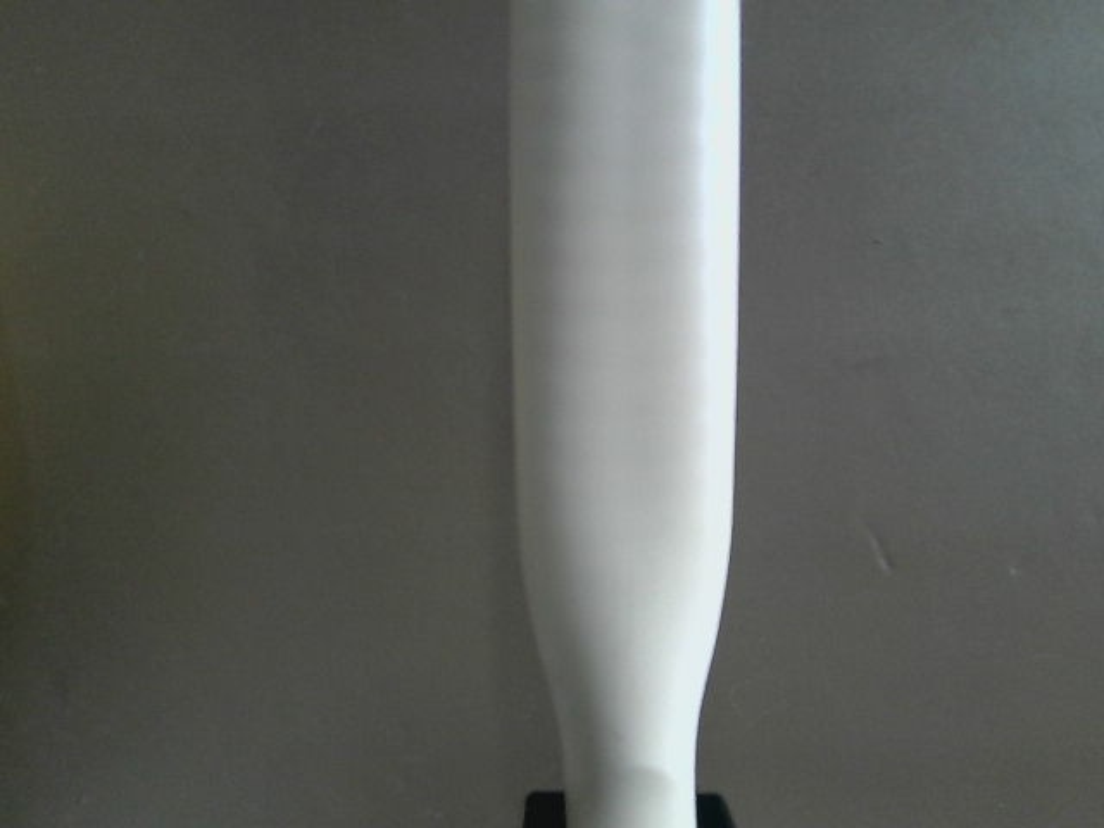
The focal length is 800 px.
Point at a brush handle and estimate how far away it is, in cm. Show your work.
Position in the image: (627, 85)
Opposite edges: (516, 414), (733, 414)
Span in pixels = 733 - 516 = 217 px
Actual span ≈ 3.0 cm
Depth = focal length · actual span / span in pixels = 800 · 3.0 / 217 = 11.1 cm
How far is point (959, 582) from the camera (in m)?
0.281
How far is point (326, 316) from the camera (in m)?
0.281
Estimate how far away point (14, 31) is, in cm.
27.1
